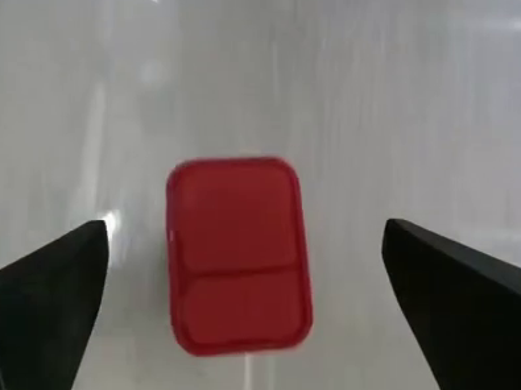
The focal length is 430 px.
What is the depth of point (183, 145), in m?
0.233
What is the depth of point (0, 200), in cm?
21.8
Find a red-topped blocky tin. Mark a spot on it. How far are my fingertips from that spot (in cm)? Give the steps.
Where the fingertips would meet: at (257, 244), depth: about 10.9 cm
Red-topped blocky tin: at (238, 253), depth: about 14.2 cm
Forward = object depth - fingertip depth = 14.2 - 10.9 = 3.3 cm
Right of the fingertips: about -0.3 cm
Down from the fingertips: about 0.9 cm
Distance = sqrt(forward^2 + right^2 + down^2) = sqrt(3.3^2 + (-0.3)^2 + 0.9^2) = 3.4 cm
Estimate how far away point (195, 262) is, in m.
0.140
